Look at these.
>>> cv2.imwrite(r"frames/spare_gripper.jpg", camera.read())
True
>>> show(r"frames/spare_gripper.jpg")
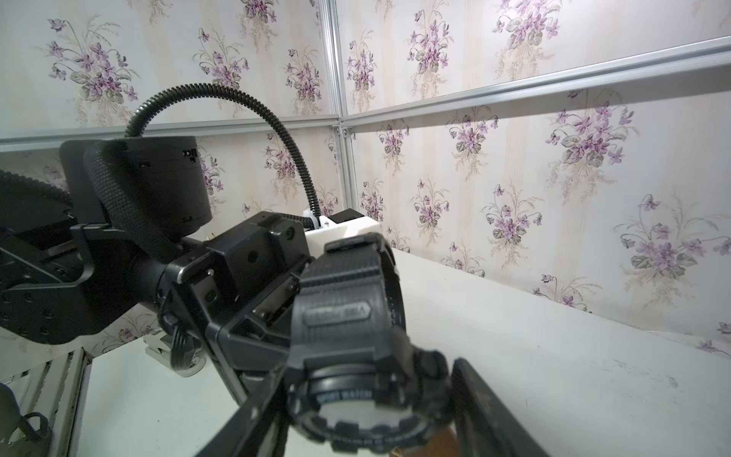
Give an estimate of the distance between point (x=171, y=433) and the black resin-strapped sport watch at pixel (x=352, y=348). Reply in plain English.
44.8 centimetres or so.
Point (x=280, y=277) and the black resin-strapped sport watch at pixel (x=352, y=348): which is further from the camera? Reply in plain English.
point (x=280, y=277)
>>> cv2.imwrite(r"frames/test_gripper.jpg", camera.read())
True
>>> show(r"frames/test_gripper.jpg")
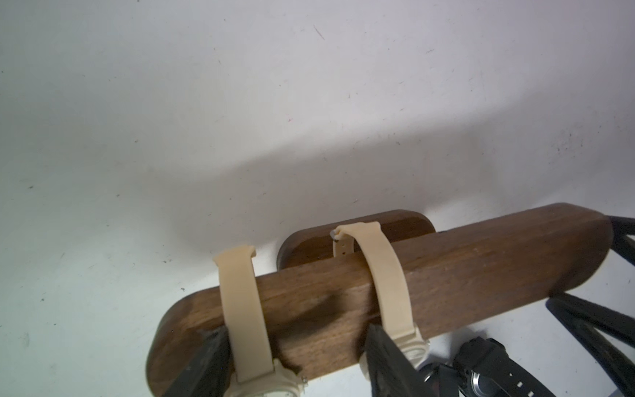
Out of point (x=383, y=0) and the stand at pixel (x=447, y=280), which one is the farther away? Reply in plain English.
Point (x=383, y=0) is further away.
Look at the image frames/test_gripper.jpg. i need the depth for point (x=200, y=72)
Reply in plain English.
Point (x=200, y=72) sits about 16.2 centimetres away.
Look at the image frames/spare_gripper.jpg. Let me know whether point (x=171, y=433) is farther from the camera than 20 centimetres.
yes
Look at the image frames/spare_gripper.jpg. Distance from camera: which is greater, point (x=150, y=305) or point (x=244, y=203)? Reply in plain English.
That's point (x=244, y=203).
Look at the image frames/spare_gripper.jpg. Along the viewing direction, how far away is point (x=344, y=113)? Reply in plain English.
Around 84.7 centimetres.
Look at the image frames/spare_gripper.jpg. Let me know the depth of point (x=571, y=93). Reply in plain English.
Point (x=571, y=93) sits about 45.3 centimetres away.
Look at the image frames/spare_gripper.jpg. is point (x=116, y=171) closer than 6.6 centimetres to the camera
no
